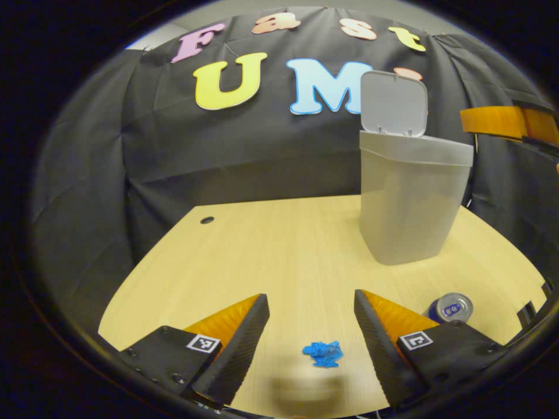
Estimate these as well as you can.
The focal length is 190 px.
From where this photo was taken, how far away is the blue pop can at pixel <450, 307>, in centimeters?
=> 13.7cm
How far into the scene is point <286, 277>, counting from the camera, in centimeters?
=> 40.8cm
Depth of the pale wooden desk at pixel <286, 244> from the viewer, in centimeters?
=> 53.9cm
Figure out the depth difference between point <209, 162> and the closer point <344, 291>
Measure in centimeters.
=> 53.1cm
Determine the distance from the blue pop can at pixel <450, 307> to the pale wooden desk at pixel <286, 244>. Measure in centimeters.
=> 45.6cm
